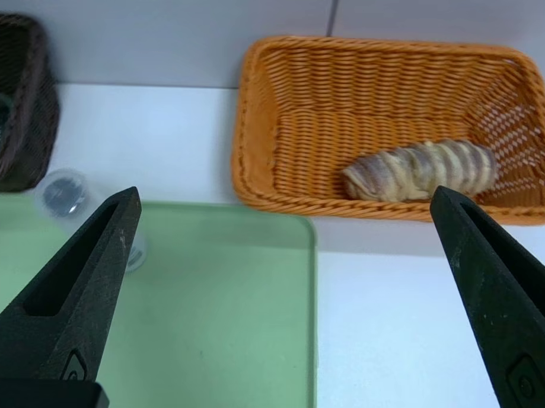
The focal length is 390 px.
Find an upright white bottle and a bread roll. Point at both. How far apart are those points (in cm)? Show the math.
Upright white bottle: pixel (63, 196), depth ≈ 27.1 cm
Bread roll: pixel (420, 169), depth ≈ 37.3 cm
Gap across the image ≈ 29.9 cm
Depth gap = 37.3 - 27.1 = 10.2 cm
Distance = √(gap across the image² + depth gap²) = √(29.9² + 10.2²) = 31.6 cm
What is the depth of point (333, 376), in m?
0.360
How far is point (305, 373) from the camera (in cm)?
36.0
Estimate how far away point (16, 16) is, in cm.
39.8
